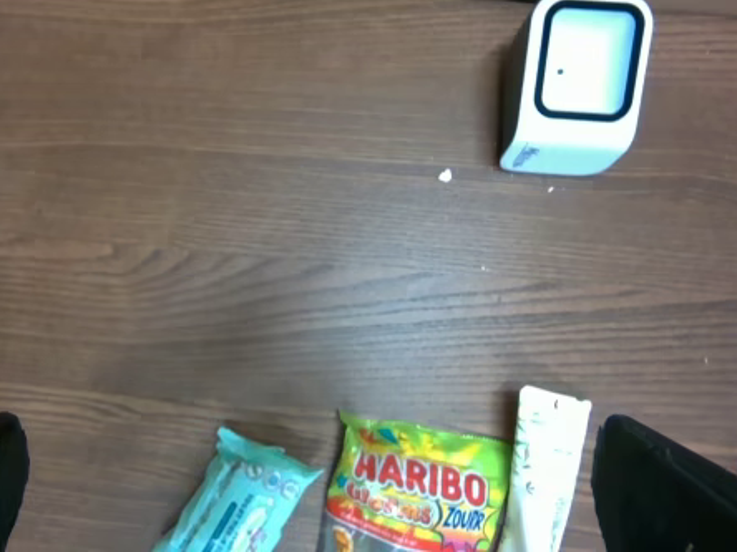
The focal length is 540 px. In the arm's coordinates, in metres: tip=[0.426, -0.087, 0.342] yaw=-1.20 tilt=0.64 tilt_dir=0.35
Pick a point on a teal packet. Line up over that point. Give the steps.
Teal packet: pixel (243, 503)
Going straight down, the gripper lands at: (295, 374)
Offset right in the image ≈ -0.036 m
Offset up in the image ≈ -0.091 m
Image right, in the arm's axes = (cos(yaw), sin(yaw)) = (cos(-1.20), sin(-1.20)) = (0.362, -0.932)
Image up, in the arm's axes = (-sin(yaw), cos(yaw)) = (0.932, 0.362)
Move = offset right × image right + offset up × image up = -0.036 × (0.362, -0.932) + (-0.091) × (0.932, 0.362) = (-0.098, 0.001) m
Goal = tip + move = (0.426, -0.087) + (-0.098, 0.001) = (0.328, -0.086) m
Distance to move = √((-0.098)² + 0.001²) = 0.098 m
Already lined up (within 0.02 m)? 0.098 ≥ 0.02, so no
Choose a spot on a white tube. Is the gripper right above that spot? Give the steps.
White tube: pixel (553, 413)
Going straight down, the gripper lands at: (295, 374)
Offset right in the image ≈ 0.193 m
Offset up in the image ≈ -0.027 m
Image right, in the arm's axes = (cos(yaw), sin(yaw)) = (cos(-1.20), sin(-1.20)) = (0.362, -0.932)
Image up, in the arm's axes = (-sin(yaw), cos(yaw)) = (0.932, 0.362)
Move = offset right × image right + offset up × image up = 0.193 × (0.362, -0.932) + (-0.027) × (0.932, 0.362) = (0.045, -0.190) m
Goal = tip + move = (0.426, -0.087) + (0.045, -0.190) = (0.471, -0.277) m
Distance to move = √(0.045² + (-0.190)²) = 0.195 m
Lined up (within 0.02 m)? 0.195 ≥ 0.02, so no
